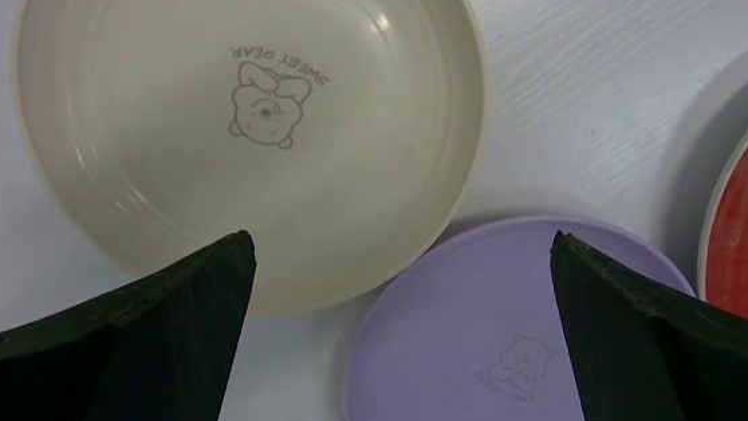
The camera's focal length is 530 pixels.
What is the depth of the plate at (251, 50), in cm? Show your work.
True size ≈ 19.5 cm
Edges: (16, 85), (483, 85)
Size in the image = 483 − 16 = 467 px
Depth = focal length × true size ÷ size in the image = 530 × 19.5 ÷ 467 = 22.1 cm
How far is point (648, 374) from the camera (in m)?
0.087
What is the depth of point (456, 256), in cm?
27.7
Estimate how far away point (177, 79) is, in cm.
23.8
